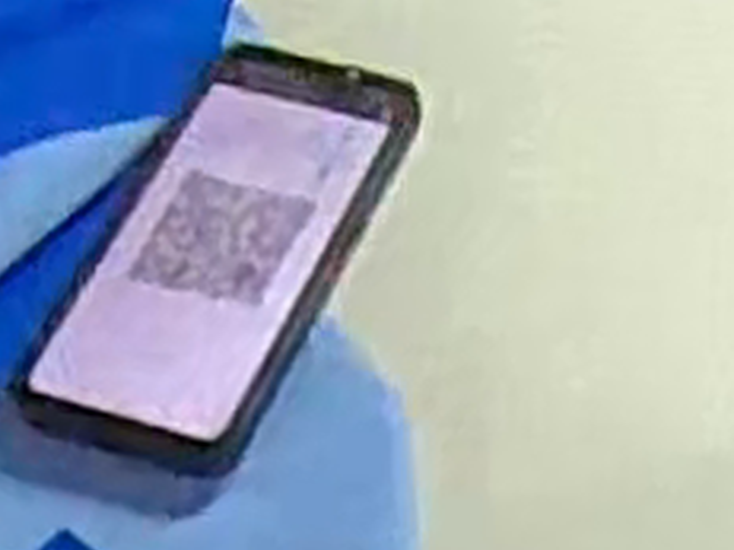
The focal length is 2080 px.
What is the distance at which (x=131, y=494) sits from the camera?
66.4 centimetres

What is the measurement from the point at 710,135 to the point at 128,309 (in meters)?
0.210

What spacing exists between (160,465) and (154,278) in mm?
69

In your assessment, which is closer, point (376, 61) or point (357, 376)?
point (357, 376)

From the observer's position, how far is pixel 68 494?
670mm

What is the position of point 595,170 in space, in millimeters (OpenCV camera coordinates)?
(80, -37, 721)

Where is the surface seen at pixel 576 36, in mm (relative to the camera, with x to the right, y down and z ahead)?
(76, -87, 752)

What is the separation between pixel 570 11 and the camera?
2.493 ft

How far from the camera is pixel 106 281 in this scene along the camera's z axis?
71.1 cm

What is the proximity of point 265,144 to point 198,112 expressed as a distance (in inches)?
1.34

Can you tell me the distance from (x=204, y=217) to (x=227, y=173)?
0.74 inches

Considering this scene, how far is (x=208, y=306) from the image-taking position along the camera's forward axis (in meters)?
0.689

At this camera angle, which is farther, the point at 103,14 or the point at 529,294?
the point at 103,14

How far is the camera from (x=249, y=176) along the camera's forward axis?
2.354 feet

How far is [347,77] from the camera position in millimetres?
751

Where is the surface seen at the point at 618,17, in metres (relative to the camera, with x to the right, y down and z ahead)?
(0.092, -0.095, 0.757)

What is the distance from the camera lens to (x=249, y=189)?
0.714m

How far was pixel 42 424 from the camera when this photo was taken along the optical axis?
68.8 cm

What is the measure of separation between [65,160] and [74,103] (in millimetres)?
33

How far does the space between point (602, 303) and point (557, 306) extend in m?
0.015

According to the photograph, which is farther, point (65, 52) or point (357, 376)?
point (65, 52)
